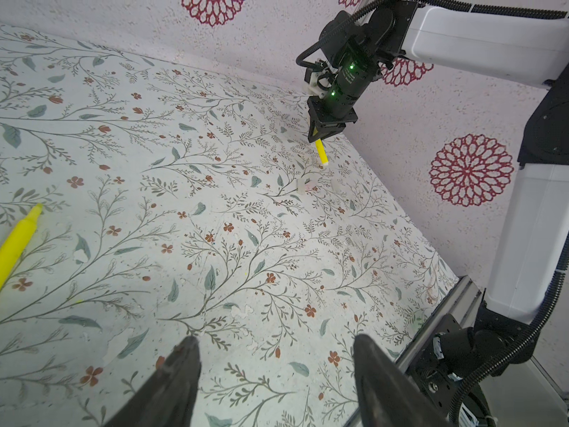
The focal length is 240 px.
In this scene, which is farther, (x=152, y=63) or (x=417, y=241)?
(x=417, y=241)

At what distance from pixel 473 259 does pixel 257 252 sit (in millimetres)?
604

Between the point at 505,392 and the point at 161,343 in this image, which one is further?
the point at 505,392

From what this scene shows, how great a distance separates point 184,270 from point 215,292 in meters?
0.046

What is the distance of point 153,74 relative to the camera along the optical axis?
487mm

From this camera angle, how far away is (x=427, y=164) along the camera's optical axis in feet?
2.252

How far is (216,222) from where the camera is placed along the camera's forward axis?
360 millimetres

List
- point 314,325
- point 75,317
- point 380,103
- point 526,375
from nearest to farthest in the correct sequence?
point 75,317, point 314,325, point 526,375, point 380,103

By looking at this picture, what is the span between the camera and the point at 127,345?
0.231 meters

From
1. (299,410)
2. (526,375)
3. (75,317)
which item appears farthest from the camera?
(526,375)

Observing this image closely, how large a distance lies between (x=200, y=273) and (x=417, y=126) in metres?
0.694

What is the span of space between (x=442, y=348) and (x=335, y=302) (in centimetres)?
20.7

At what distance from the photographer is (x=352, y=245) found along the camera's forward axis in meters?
0.490

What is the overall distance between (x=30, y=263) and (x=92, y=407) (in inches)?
5.56

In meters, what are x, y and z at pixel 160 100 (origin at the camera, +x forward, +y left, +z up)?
(0.452, 0.239, 0.204)

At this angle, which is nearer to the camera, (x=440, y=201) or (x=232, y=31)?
(x=232, y=31)

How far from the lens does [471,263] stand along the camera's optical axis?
644 mm

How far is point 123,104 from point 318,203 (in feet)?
1.292

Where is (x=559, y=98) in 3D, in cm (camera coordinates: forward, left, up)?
(25.8, -28.9, 11.3)

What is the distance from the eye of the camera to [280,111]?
2.200 feet

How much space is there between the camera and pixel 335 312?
375 mm

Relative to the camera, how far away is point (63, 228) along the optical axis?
0.845 ft

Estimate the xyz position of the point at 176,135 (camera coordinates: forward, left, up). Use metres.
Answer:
(0.422, 0.193, 0.131)
